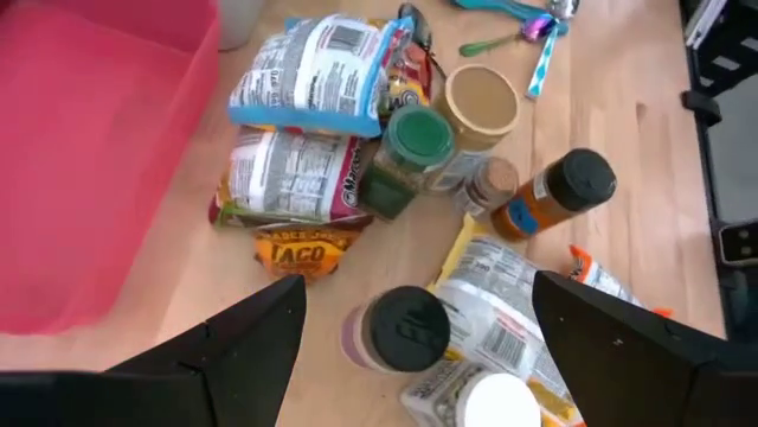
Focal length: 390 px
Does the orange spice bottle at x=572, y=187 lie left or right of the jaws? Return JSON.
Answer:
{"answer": "right"}
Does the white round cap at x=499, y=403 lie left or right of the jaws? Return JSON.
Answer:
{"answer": "right"}
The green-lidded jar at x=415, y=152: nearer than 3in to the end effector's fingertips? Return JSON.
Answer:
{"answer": false}
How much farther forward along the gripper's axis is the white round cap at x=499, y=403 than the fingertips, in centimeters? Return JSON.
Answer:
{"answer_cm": 5.9}
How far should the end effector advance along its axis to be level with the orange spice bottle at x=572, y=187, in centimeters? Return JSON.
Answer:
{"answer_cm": 16.1}
